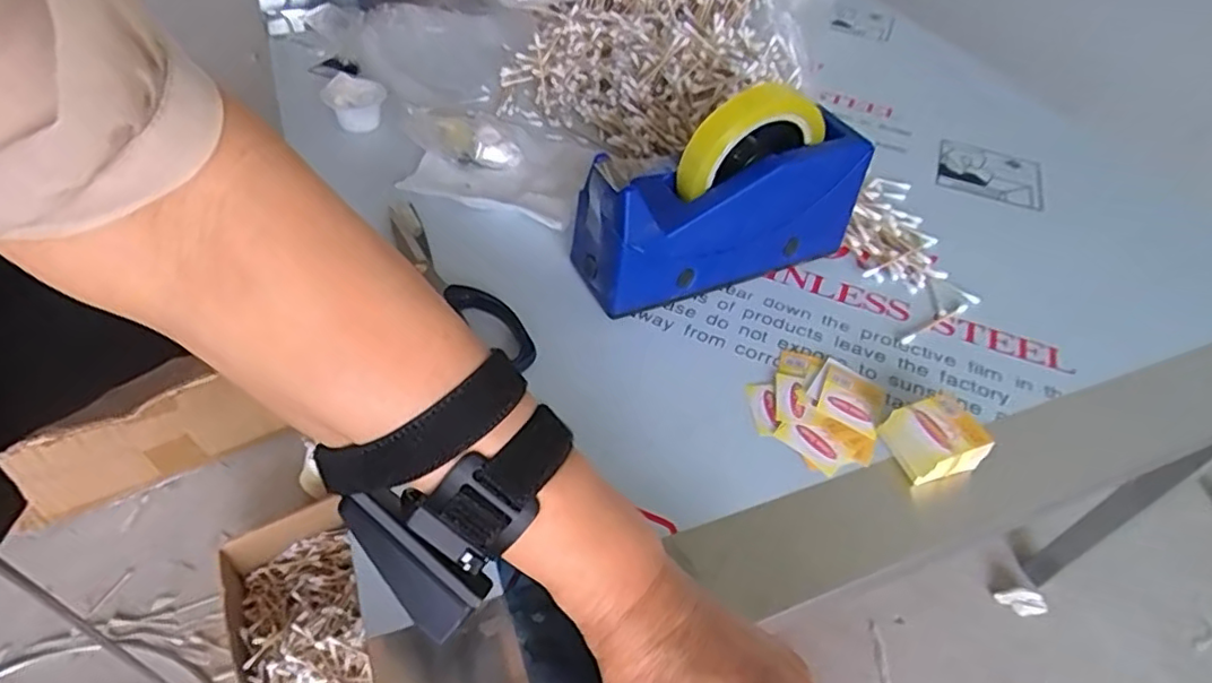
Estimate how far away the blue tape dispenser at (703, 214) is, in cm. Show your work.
Opposite edges: (571, 245), (874, 145)
Actual size ≈ 22.0 cm
Size in pixels = √((874 - 571)² + (245 - 145)²) = 319 px
Focal length ≈ 670 px
Distance = focal length × actual size / size in pixels = 670 × 22.0 / 319 = 46.2 cm
